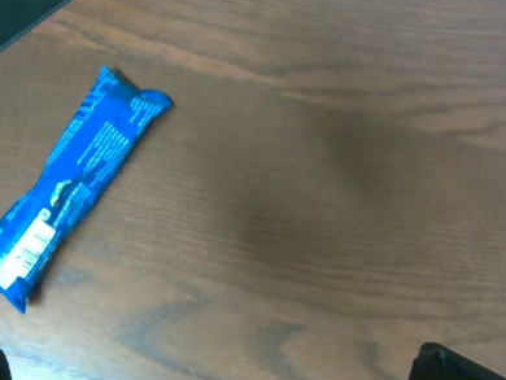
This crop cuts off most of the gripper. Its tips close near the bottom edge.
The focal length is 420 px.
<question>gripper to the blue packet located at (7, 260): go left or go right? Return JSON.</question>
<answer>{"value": "left"}</answer>
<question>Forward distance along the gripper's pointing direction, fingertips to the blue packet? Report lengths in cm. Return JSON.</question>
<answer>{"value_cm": 16.0}</answer>
